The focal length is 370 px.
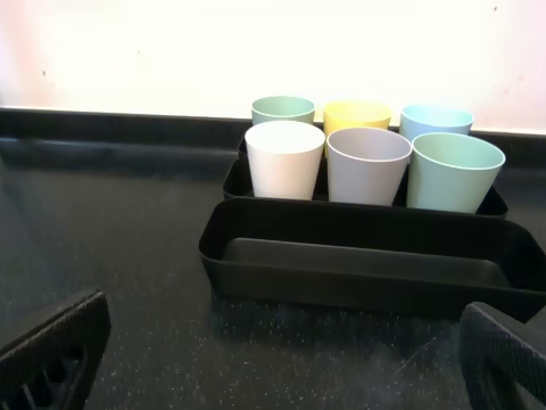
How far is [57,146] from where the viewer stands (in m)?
0.550

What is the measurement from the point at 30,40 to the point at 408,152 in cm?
51.3

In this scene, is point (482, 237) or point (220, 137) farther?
point (220, 137)

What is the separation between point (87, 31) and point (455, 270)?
516 millimetres

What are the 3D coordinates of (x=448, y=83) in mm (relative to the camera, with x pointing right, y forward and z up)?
(207, 438, 143)

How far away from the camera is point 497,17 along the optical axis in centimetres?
39.7

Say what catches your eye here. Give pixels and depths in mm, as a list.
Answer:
- black tray (374,285): 262 mm

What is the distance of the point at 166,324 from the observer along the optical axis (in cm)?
27.6

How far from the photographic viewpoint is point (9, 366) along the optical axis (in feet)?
0.213

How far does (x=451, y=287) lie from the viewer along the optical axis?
0.253 meters

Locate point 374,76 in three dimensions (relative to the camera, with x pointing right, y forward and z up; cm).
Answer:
(12.2, 44.4, 15.3)

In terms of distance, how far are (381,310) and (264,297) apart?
8.9cm

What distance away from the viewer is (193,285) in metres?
0.311

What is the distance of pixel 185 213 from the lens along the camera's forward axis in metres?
0.402

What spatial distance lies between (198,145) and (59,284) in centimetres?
27.6

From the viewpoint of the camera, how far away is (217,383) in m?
0.236

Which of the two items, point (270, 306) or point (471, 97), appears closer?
point (270, 306)

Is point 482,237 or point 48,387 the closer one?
point 48,387
